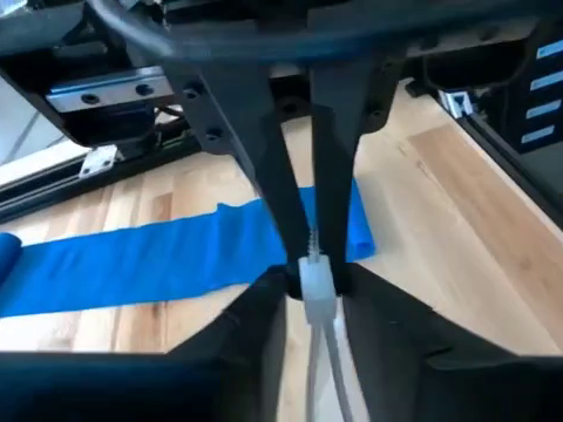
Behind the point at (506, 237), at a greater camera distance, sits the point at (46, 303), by 10.2 cm.
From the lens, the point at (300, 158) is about 42.4 cm away.
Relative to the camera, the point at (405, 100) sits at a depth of 43.7 cm.
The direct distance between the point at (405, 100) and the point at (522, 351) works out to 29.9 cm.
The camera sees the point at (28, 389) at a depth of 3.5 cm.
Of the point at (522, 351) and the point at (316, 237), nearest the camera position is the point at (316, 237).
